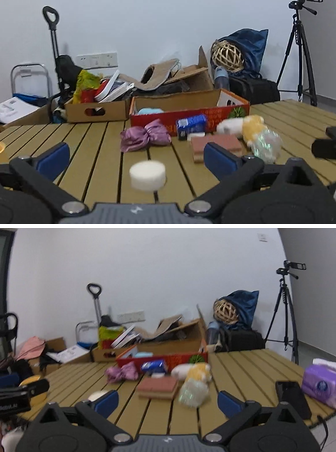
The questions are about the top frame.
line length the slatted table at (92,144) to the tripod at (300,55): 1.249 metres
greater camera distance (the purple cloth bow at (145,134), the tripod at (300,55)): The tripod
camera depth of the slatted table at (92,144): 0.551 metres
